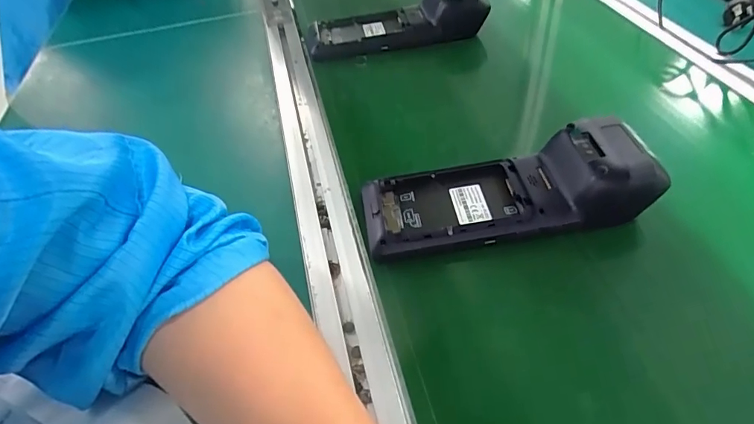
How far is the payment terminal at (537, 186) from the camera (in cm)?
35.7
